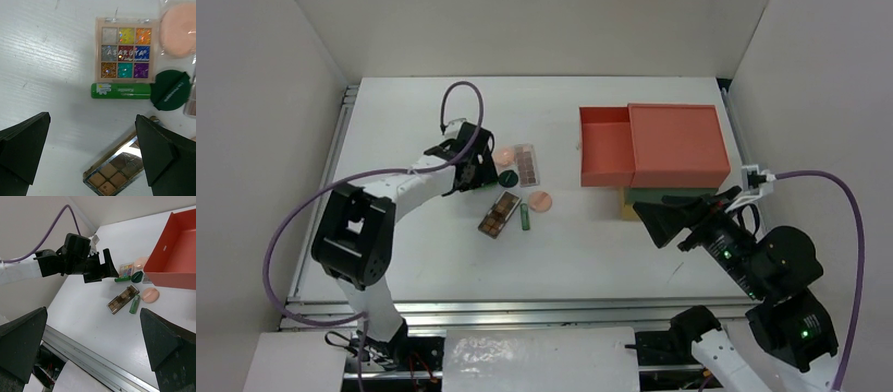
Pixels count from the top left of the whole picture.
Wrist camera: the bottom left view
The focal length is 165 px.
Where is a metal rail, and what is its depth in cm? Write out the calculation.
Pixel: (99, 357)
Endpoints: (92, 375), (103, 357)
Span in pixels = √((103 − 92)² + (375 − 357)²) = 21 px
Actual span ≈ 6.7 cm
Depth = focal length × actual span / span in pixels = 165 × 6.7 / 21 = 52.6 cm
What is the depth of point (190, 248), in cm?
38.6
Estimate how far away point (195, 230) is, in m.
0.407
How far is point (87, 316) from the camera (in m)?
0.685
